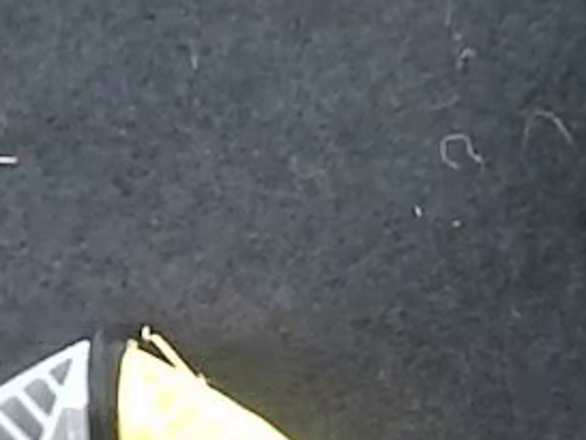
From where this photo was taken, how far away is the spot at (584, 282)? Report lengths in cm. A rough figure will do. Around 13 centimetres.
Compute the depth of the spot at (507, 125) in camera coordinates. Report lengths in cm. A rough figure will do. Close to 13 centimetres.
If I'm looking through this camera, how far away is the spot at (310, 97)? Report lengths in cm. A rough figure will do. I'd say 12 centimetres.
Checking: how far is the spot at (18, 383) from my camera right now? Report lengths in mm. That's 113 millimetres.
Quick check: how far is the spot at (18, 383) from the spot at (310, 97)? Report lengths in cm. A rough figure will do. Just about 5 centimetres.
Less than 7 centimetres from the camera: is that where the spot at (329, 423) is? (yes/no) no
